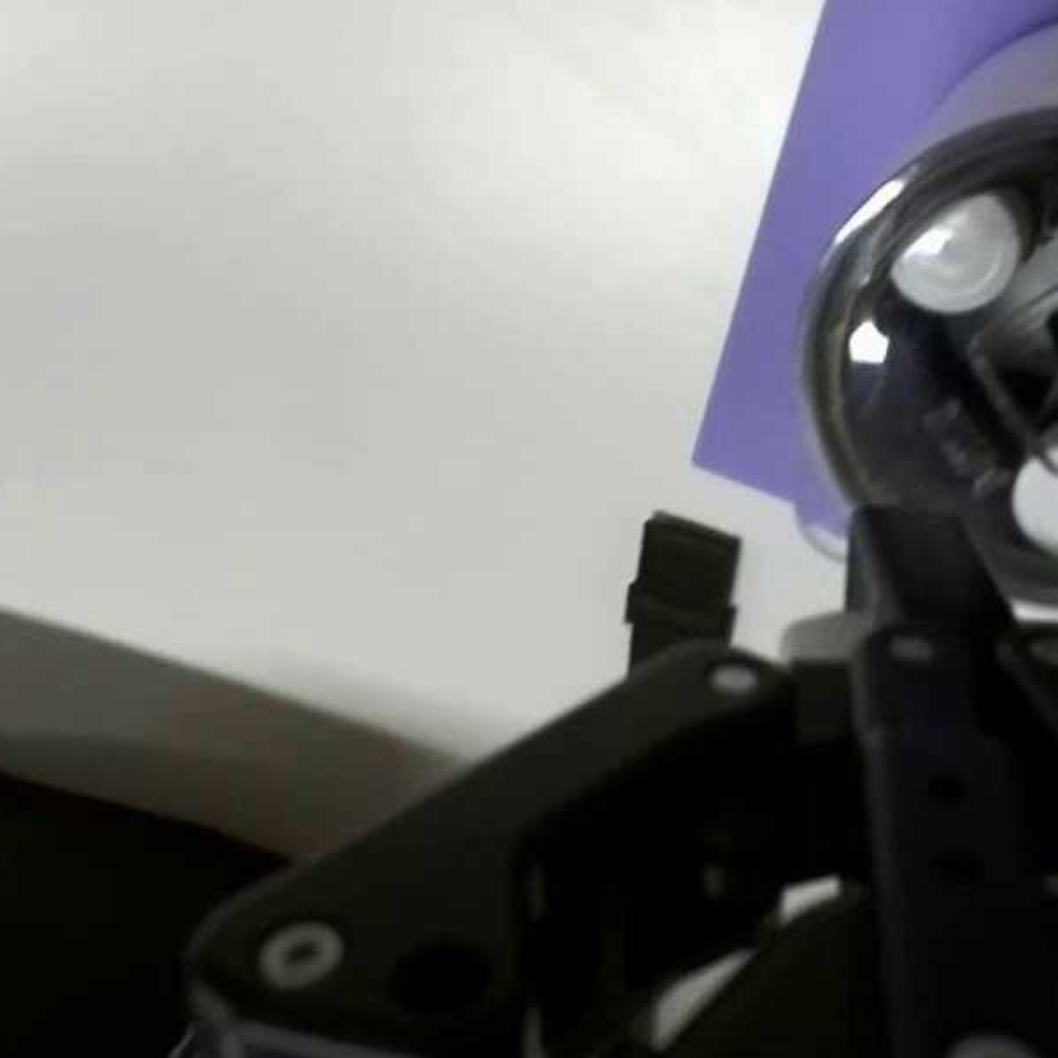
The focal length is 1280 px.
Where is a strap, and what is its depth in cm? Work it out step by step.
Pixel: (680, 610)
Edges: (629, 589), (732, 597)
Span in the image = √((732 - 629)² + (597 - 589)²) = 103 px
Real span ≈ 3.0 cm
Depth = focal length × real span / span in the image = 1280 × 3.0 / 103 = 37.3 cm
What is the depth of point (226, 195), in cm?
35.3
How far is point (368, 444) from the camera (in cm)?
37.5
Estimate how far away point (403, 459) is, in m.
0.37
